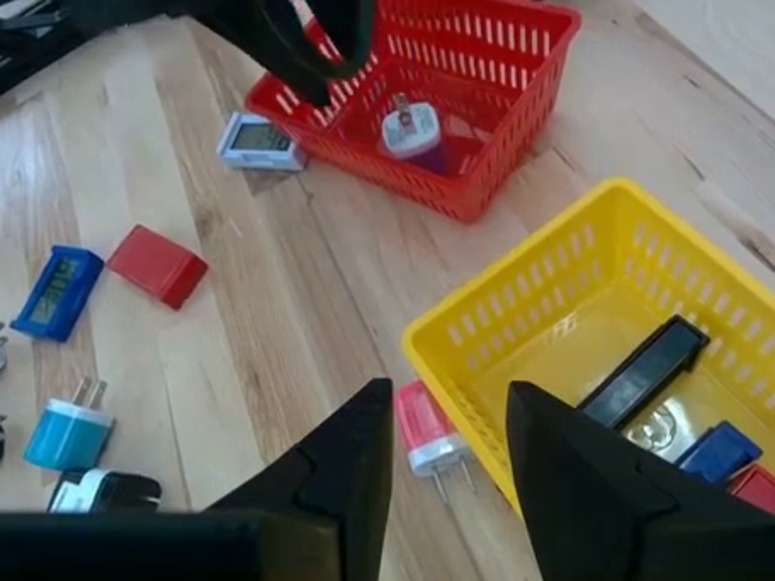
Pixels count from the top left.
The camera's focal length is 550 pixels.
Q1. In the wrist view, how should the gripper be shifted to sit in line with the red basket at [469, 53]?
A1. Just 0.03 m to the right and 0.08 m up.

Q2. Is the black bar at [665, 355] on the left or right of the gripper as seen in the photo?
A2. Right.

Q3. Is the yellow basket at [548, 320] further left than the gripper is? Reply YES or NO.
A3. NO

